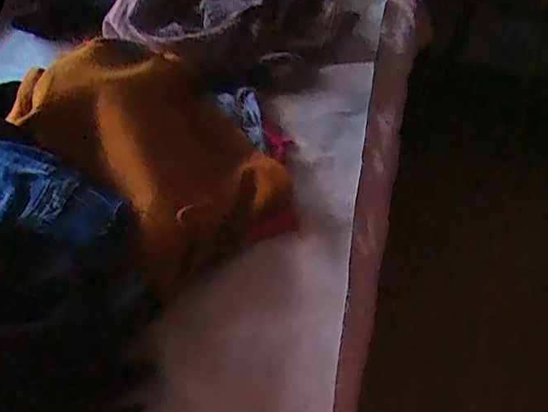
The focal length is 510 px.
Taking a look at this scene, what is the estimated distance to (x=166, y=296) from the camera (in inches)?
20.95

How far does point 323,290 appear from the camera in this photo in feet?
2.018

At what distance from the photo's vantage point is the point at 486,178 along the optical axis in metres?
0.394

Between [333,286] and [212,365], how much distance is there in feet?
0.604

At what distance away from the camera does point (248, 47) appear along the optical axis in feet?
2.754

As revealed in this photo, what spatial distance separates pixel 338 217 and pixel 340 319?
15.7cm

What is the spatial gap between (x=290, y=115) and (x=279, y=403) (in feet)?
1.554

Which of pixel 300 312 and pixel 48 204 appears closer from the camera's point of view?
pixel 48 204

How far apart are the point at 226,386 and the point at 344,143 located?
40.7 cm

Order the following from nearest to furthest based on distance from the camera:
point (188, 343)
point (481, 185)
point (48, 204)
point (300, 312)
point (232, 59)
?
point (481, 185)
point (48, 204)
point (188, 343)
point (300, 312)
point (232, 59)

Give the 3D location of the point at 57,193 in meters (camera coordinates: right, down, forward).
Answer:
(-0.203, -0.012, 0.480)

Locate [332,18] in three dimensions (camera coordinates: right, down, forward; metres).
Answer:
(0.105, -0.336, 0.916)

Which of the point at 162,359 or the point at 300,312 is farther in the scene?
the point at 300,312

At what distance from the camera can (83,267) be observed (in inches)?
19.51

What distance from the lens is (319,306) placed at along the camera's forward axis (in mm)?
602

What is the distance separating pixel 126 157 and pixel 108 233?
0.101 m

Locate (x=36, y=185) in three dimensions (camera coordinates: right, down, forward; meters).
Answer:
(-0.220, -0.019, 0.474)

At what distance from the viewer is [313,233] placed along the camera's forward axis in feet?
2.201

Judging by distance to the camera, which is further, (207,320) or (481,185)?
(207,320)

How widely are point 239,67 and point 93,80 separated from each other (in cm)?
35.0

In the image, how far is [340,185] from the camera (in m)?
0.720

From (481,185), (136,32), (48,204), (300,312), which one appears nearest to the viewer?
(481,185)

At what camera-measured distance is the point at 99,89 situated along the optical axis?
564mm
